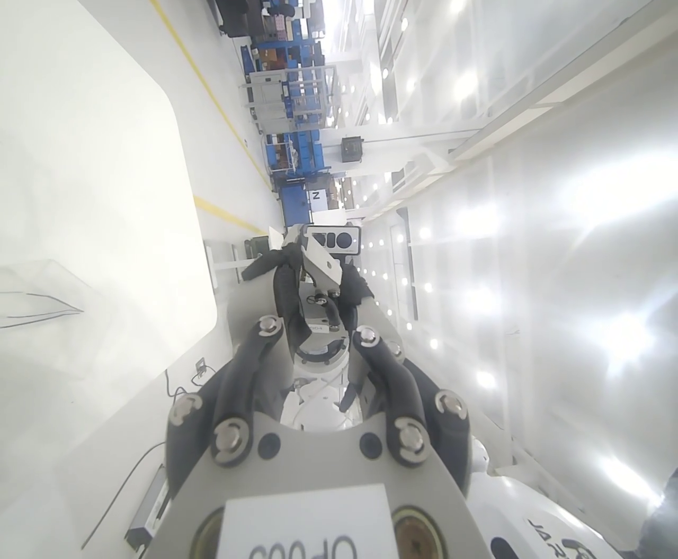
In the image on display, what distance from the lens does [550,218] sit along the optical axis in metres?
3.86

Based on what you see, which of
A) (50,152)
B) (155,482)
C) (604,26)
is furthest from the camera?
(604,26)

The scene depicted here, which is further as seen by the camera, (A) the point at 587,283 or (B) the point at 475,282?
(B) the point at 475,282

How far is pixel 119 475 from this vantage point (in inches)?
39.16

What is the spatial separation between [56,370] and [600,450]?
598.6 centimetres

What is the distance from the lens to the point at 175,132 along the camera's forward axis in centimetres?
58.2

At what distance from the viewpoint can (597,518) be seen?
3.59 m

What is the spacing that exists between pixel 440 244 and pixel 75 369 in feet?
21.27

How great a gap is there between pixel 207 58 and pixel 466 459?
13.179 ft

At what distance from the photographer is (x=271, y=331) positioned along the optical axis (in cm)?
9.5

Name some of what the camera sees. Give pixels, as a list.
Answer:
- crinkly clear plastic sheet (42,297)

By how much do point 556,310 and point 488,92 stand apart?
13.227ft

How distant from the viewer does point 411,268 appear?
22.633 feet

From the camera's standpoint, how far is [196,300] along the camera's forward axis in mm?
575

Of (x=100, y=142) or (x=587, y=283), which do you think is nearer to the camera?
(x=100, y=142)

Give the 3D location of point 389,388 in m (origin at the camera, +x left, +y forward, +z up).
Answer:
(-0.020, 0.073, -0.034)

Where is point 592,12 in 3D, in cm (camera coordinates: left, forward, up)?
(-346.4, 306.0, 343.7)

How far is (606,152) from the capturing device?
323.6 cm
